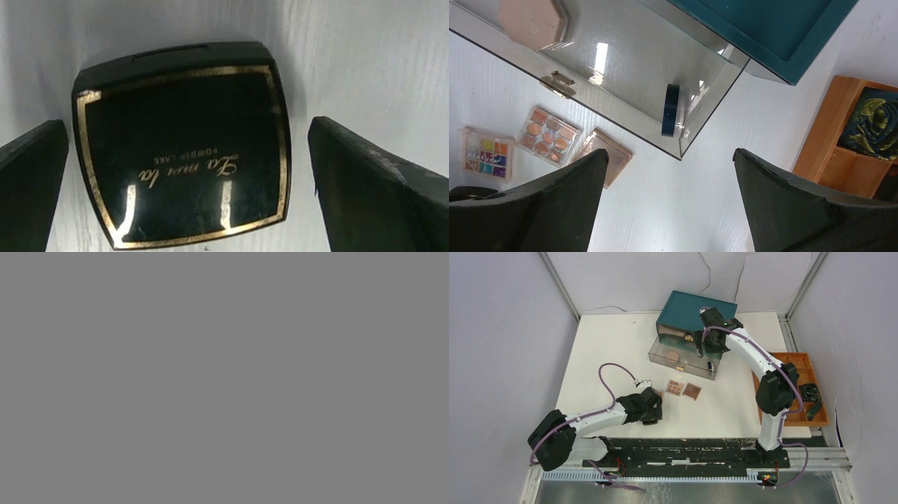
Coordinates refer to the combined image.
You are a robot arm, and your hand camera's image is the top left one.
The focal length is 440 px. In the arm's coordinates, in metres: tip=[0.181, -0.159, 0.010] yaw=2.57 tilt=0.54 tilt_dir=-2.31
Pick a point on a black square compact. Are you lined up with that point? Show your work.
Black square compact: pixel (182, 148)
Where the gripper would land: (187, 127)
Gap right in the image ≈ -0.002 m
Gap up in the image ≈ 0.000 m
Image right, in the arm's axes = (cos(yaw), sin(yaw)) = (cos(2.57), sin(2.57)) = (-0.841, 0.541)
Image up, in the arm's axes = (-sin(yaw), cos(yaw)) = (-0.541, -0.841)
Move = gap right × image right + gap up × image up = -0.002 × (-0.841, 0.541) + 0.000 × (-0.541, -0.841) = (0.002, -0.001) m
New position = tip + move = (0.181, -0.159) + (0.002, -0.001) = (0.183, -0.160) m
Distance to move = √(0.002² + (-0.001)²) = 0.002 m
Lined up (within 0.02 m)? 0.002 < 0.02, so yes
